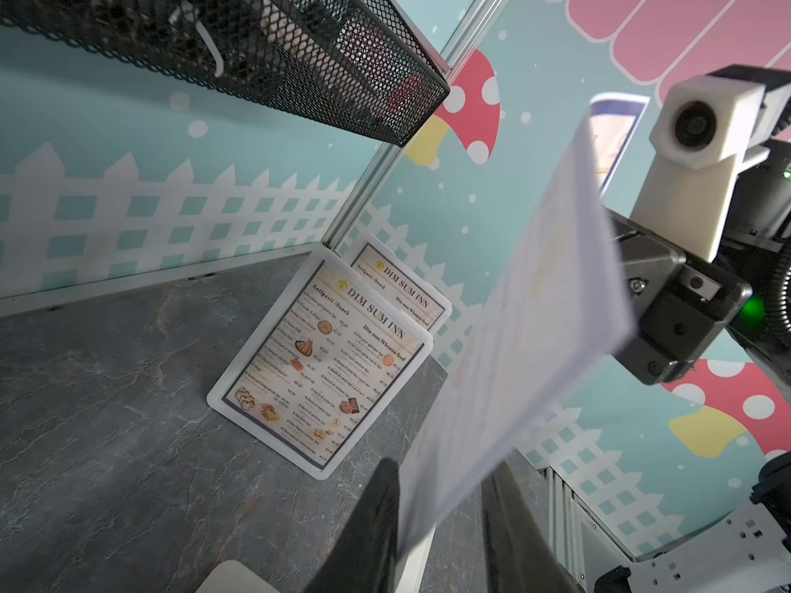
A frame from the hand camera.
the menu near (311, 384) distance (gripper tips):
0.33 m
